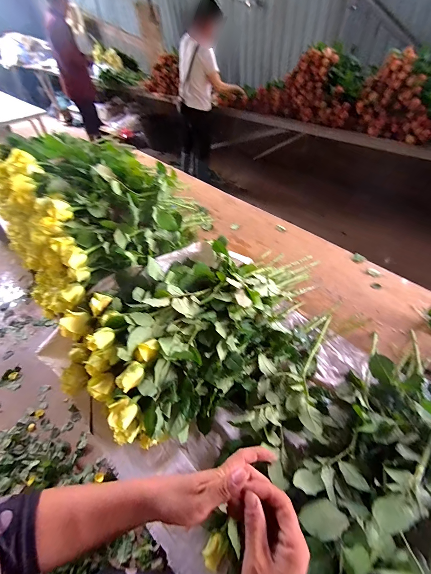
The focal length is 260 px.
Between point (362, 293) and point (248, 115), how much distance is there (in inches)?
89.34

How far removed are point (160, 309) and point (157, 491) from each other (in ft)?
1.060

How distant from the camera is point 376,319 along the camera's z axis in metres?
0.775

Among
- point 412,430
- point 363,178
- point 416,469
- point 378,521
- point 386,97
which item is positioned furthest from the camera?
point 363,178

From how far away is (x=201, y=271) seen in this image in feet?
2.037

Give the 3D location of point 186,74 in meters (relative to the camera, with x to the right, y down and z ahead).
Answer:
(-0.241, -1.742, 2.150)

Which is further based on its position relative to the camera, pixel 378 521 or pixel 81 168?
pixel 81 168

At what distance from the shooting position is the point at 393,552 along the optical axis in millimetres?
344

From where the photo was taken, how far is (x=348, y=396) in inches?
23.74

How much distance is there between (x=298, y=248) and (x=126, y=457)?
83.0 centimetres

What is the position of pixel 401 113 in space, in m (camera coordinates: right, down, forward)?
(1.224, -1.140, 1.722)

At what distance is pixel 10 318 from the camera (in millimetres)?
1808

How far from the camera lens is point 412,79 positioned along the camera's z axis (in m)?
1.621

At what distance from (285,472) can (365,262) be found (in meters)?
0.750

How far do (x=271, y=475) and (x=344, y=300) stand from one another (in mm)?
546

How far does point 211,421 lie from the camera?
22.31 inches

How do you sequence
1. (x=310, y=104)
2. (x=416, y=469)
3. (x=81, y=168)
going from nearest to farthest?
(x=416, y=469)
(x=81, y=168)
(x=310, y=104)

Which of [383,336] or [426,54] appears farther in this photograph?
[426,54]

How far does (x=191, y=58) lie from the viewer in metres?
2.070

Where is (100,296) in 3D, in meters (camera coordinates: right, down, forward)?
(-0.240, 0.020, 0.546)

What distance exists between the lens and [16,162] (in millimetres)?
609

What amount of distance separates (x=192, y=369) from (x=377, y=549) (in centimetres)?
37.1

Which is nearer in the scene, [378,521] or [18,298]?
[378,521]
